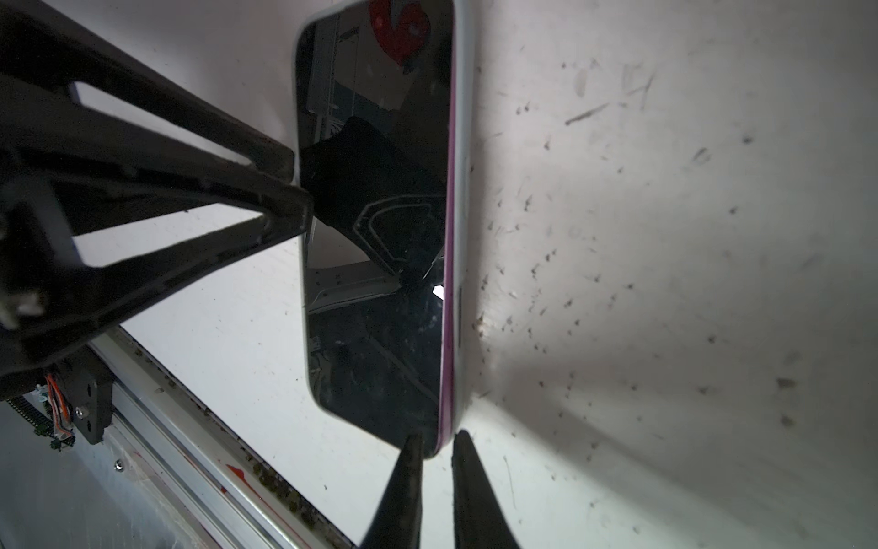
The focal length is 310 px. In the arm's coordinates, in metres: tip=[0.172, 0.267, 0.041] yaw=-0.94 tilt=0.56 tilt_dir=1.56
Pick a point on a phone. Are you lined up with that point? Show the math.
Phone: pixel (382, 71)
Spot straight below the gripper: (451, 421)
Gap right in the picture: about -0.023 m
Gap up in the picture: about 0.109 m
Picture right, in the arm's axes = (cos(yaw), sin(yaw)) = (cos(-0.94), sin(-0.94)) = (0.590, -0.808)
Picture up, in the arm's axes = (-sin(yaw), cos(yaw)) = (0.808, 0.590)
Move = gap right * picture right + gap up * picture up = -0.023 * (0.590, -0.808) + 0.109 * (0.808, 0.590) = (0.075, 0.083) m
Target = tip + move = (0.172, 0.267) + (0.075, 0.083) = (0.247, 0.350) m
Distance to move = sqrt(0.075^2 + 0.083^2) = 0.112 m
Lined up (within 0.02 m)? 0.112 >= 0.02, so no
